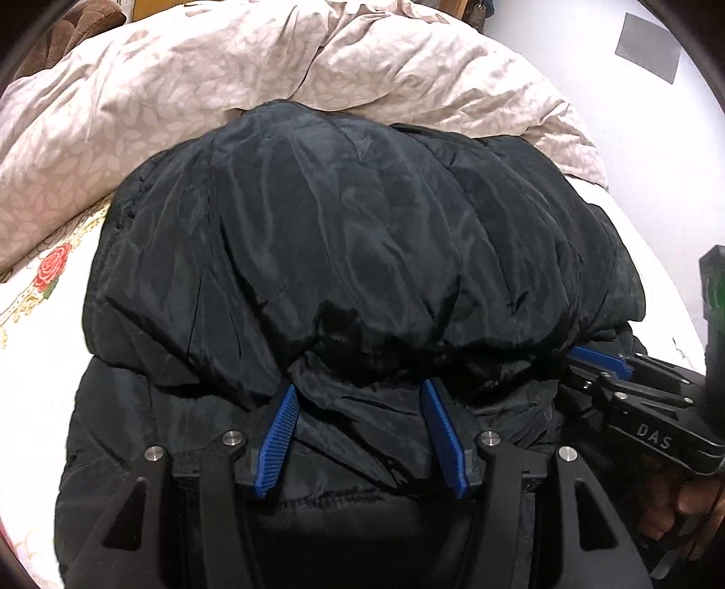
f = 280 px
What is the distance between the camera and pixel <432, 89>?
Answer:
In this image, the depth of pixel <432, 89> is roughly 31.6 centimetres.
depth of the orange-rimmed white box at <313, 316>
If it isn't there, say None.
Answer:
None
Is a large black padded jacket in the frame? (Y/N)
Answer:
Y.
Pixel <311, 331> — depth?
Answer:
The scene depth at pixel <311, 331> is 9.7 centimetres.
